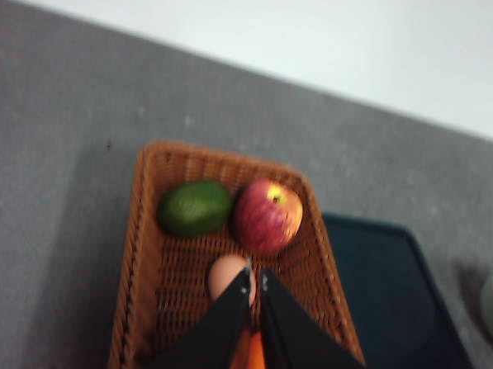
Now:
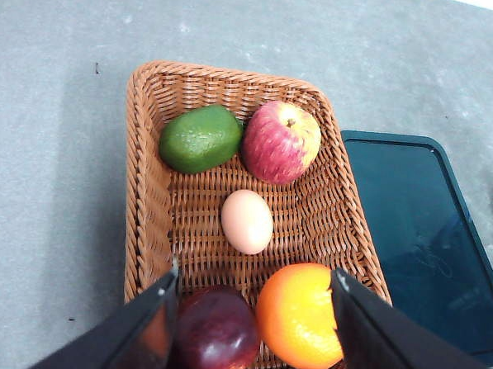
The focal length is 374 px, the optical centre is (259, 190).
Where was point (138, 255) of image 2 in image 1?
[128, 302]
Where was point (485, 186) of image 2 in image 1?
[455, 275]
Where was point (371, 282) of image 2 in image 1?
[347, 348]
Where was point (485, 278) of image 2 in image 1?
[461, 362]
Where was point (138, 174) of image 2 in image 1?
[137, 230]
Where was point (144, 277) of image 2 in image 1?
[132, 323]
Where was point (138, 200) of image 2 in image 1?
[134, 252]
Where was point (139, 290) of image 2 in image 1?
[127, 335]
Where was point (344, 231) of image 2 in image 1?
[323, 299]
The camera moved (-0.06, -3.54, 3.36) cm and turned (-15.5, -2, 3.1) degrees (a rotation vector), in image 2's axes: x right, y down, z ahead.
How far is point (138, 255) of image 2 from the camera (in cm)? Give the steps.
In image 1: (128, 302)
Lens distortion: small
With the camera's turn undone = (128, 302) rotated by (15.5, 2, -3.1) degrees = (151, 203)
Parallax in y = 203 − 255 = -52 px
Pixels from centre = 203 − 190 = 13 px
Depth = (focal length × move down − pixels from centre × move ahead) ÷ parallax = (374 × (-3.54) − 13 × 3.36) ÷ (-52) = (-1323.96 − 43.68) ÷ (-52) = -1367.64 ÷ (-52) = 26.3 cm
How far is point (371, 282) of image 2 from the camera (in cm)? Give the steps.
In image 1: (347, 348)
Lens distortion: small
With the camera's turn undone = (347, 348) rotated by (15.5, 2, -3.1) degrees = (360, 235)
Parallax in y = 235 − 282 = -47 px
Pixels from centre = 235 − 190 = 45 px
Depth = (focal length × move down − pixels from centre × move ahead) ÷ parallax = (374 × (-3.54) − 45 × 3.36) ÷ (-47) = (-1323.96 − 151.2) ÷ (-47) = -1475.16 ÷ (-47) = 31.4 cm
